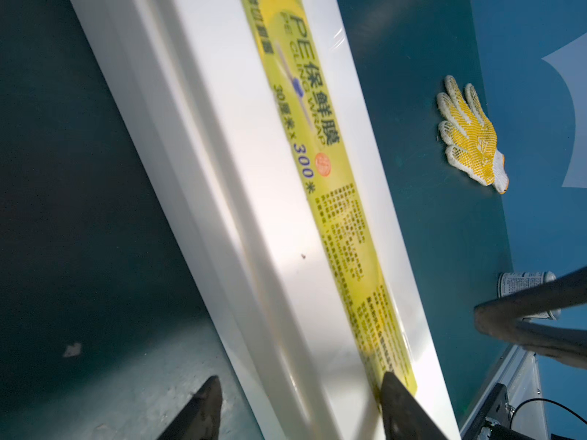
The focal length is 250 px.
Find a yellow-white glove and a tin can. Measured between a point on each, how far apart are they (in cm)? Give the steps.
Yellow-white glove: at (467, 130), depth ≈ 36.4 cm
Tin can: at (513, 281), depth ≈ 40.5 cm
Gap across the image ≈ 24.1 cm
Depth gap = 40.5 − 36.4 = 4.1 cm
Straight-line distance = √(gap across the image² + depth gap²) = √(24.1² + 4.1²) = 24.4 cm
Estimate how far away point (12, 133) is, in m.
0.109
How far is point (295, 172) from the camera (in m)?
0.076
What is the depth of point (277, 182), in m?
0.071
